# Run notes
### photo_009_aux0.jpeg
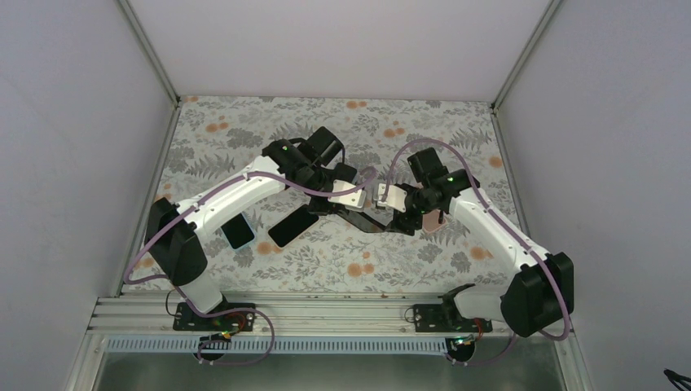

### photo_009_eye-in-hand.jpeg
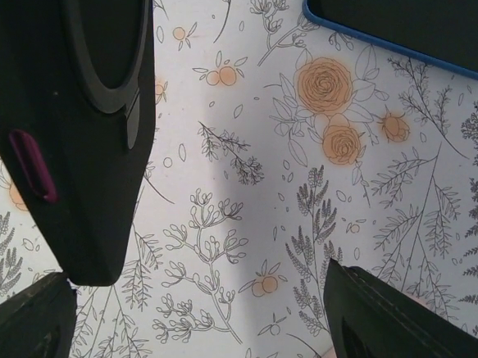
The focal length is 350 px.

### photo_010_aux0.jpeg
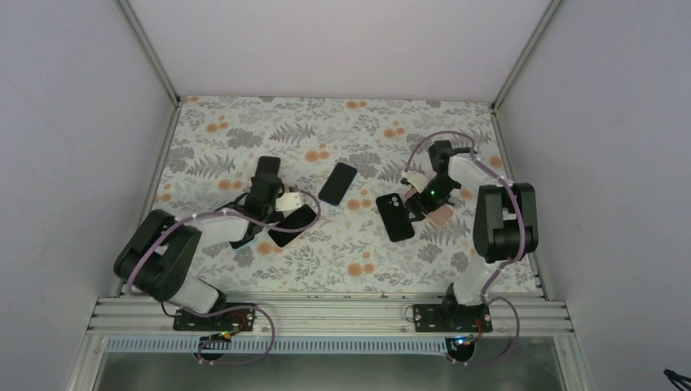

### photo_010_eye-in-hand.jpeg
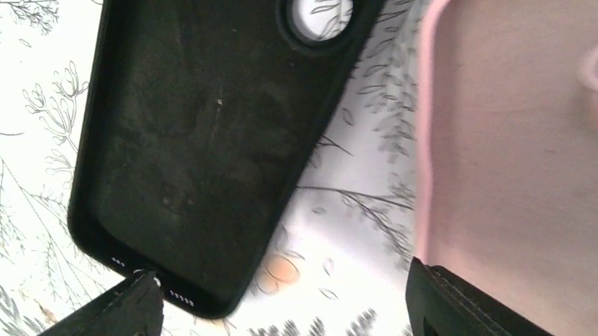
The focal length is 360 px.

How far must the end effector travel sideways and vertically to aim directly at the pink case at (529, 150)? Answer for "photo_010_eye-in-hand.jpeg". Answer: right by 6.4 cm, up by 3.3 cm
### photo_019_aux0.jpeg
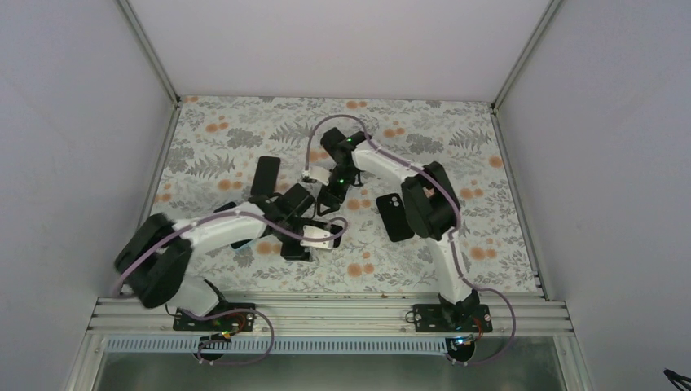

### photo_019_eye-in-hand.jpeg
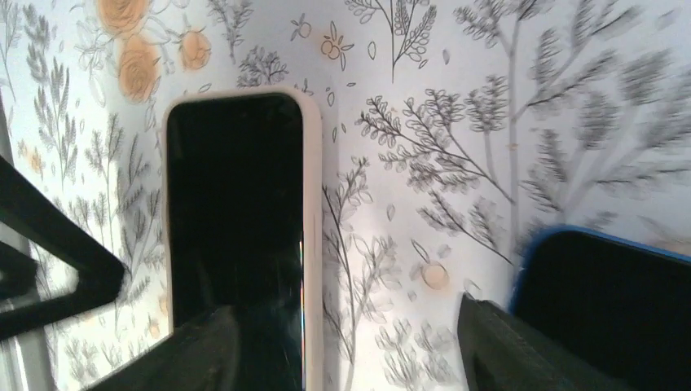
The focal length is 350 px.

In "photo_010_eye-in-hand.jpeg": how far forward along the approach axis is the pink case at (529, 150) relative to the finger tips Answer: 1.8 cm
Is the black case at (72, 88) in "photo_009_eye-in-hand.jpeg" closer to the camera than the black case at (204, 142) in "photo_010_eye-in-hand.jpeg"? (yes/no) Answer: yes
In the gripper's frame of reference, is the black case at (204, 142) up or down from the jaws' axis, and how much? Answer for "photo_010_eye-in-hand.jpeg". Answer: up by 2.5 cm
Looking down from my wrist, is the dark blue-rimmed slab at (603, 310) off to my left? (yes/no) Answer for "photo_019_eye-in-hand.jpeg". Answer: no
